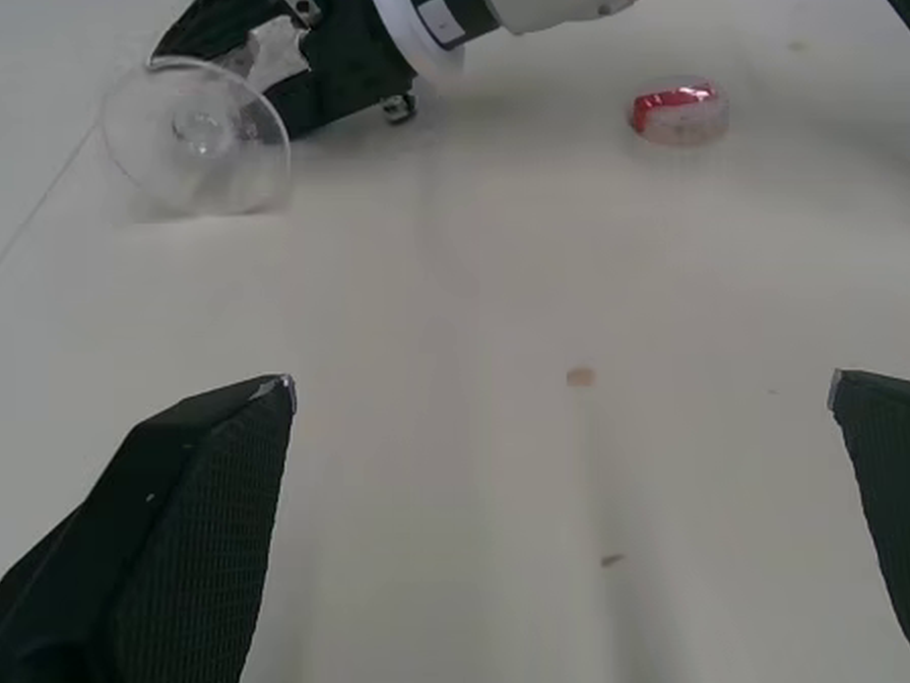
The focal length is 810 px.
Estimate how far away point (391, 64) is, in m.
0.307
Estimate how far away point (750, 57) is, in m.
0.365
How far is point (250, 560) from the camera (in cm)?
8.4
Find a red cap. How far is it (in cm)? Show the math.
Location: (677, 112)
Endpoints: (628, 111), (728, 111)
Apparent size = 728 - 628 = 100 px
Physical size ≈ 4.0 cm
Depth = focal length · physical size / apparent size = 810 · 4.0 / 100 = 32.4 cm
